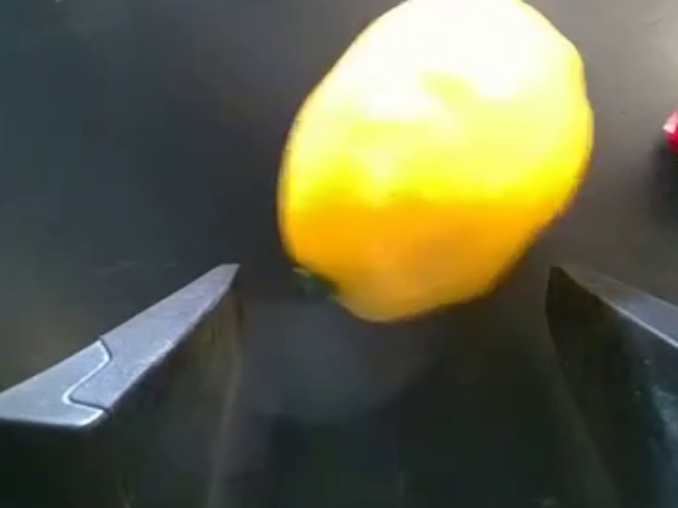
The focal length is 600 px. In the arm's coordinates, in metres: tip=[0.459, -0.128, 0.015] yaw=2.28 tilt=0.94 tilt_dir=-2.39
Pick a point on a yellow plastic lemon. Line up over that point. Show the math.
Yellow plastic lemon: pixel (439, 141)
Going straight down, the gripper lands at: (409, 290)
Offset right in the picture ≈ 0.005 m
Offset up in the picture ≈ 0.012 m
Picture right, in the arm's axes = (cos(yaw), sin(yaw)) = (cos(2.28), sin(2.28)) = (-0.651, 0.759)
Picture up, in the arm's axes = (-sin(yaw), cos(yaw)) = (-0.759, -0.651)
Move = offset right × picture right + offset up × picture up = 0.005 × (-0.651, 0.759) + 0.012 × (-0.759, -0.651) = (-0.012, -0.004) m
Target = tip + move = (0.459, -0.128) + (-0.012, -0.004) = (0.447, -0.132) m
Distance to move = √((-0.012)² + (-0.004)²) = 0.013 m
Lined up to begin with (within 0.02 m)? 0.013 < 0.02, so yes
